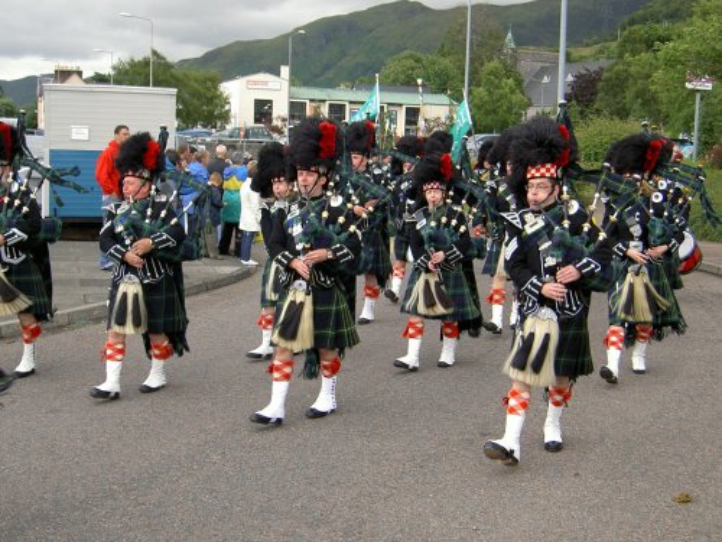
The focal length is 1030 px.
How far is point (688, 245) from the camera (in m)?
9.89
